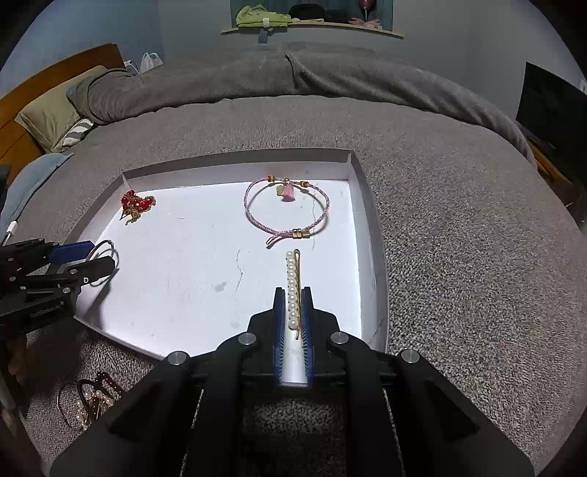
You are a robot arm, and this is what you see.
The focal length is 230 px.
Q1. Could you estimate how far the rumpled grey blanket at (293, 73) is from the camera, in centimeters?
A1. About 46cm

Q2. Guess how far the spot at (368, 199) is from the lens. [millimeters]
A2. About 154mm

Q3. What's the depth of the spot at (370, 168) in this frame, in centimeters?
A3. About 24cm

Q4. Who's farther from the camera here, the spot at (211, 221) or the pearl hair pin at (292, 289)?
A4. The spot at (211, 221)

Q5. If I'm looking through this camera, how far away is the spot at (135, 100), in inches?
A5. About 22in

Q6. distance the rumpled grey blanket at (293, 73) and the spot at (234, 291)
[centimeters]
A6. About 56cm

